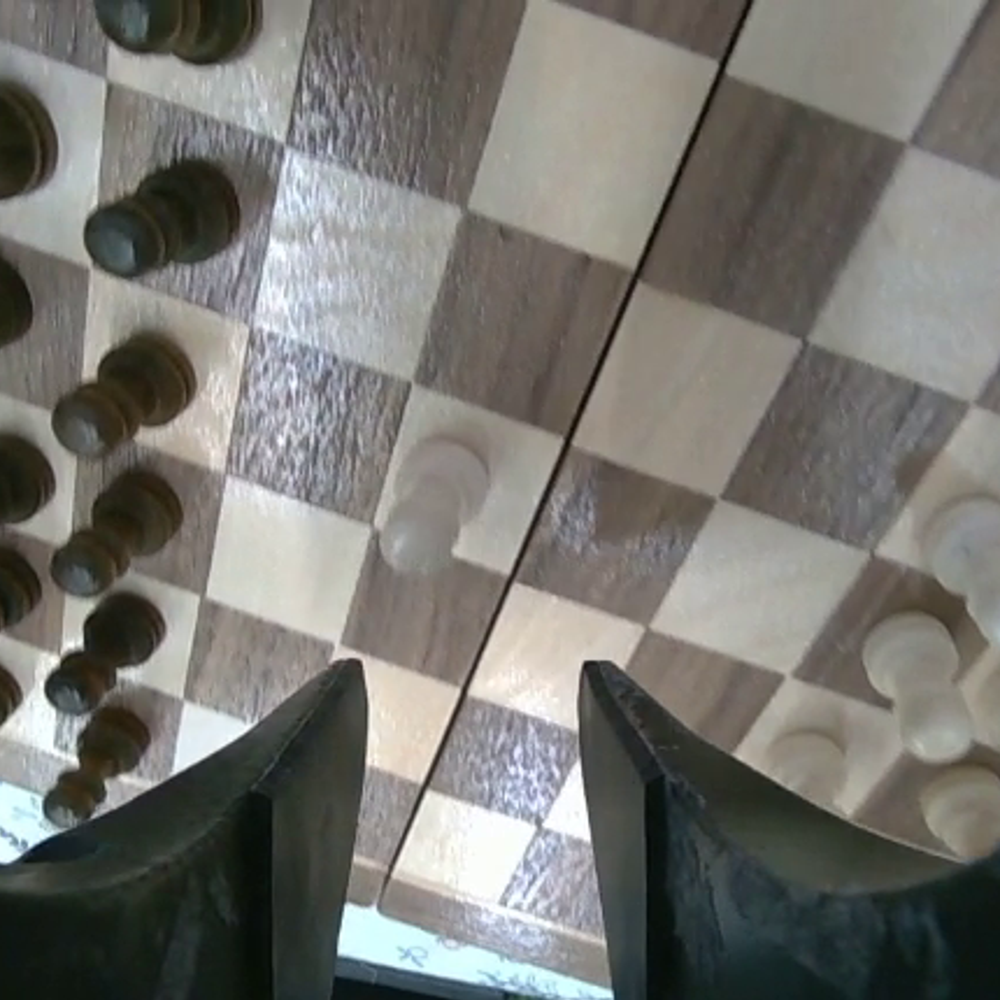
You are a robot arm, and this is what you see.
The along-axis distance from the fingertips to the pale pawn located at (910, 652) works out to 11 mm.
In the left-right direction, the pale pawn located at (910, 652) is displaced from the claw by 79 mm to the right.
